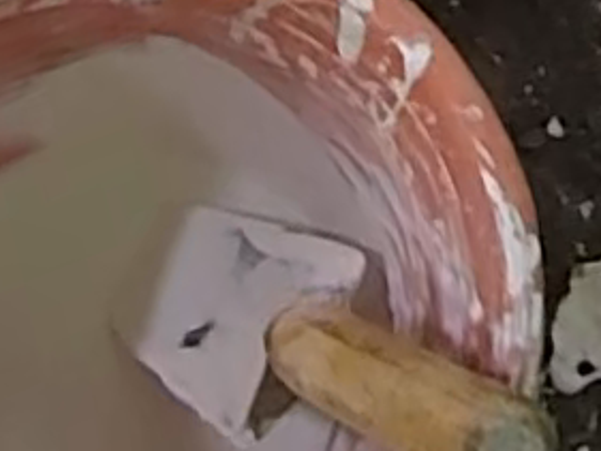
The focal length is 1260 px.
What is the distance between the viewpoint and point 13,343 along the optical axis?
57.1 cm

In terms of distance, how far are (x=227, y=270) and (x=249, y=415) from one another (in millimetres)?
74

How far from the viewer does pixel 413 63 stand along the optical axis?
1.378ft

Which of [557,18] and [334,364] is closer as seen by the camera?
[334,364]

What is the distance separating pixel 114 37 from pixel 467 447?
25.4cm

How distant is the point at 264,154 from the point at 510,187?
0.731ft

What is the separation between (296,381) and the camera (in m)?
0.431

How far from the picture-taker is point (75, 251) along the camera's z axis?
1.944 ft

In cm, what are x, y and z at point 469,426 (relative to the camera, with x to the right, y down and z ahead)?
(4.7, 5.6, 35.1)

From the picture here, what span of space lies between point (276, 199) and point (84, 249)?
93 millimetres

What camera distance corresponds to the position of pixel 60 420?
57.7 cm

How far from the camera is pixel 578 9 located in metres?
0.623

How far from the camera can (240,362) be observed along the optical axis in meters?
0.532

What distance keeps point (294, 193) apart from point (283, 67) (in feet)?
0.393

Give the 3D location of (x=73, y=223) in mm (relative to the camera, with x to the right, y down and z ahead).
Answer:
(-105, -1, 592)

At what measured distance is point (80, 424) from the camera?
581mm

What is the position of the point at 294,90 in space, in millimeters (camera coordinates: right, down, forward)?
(-2, -53, 500)

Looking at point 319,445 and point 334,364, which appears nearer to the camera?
point 334,364

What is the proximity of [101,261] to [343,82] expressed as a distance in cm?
18.1

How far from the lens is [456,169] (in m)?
0.428
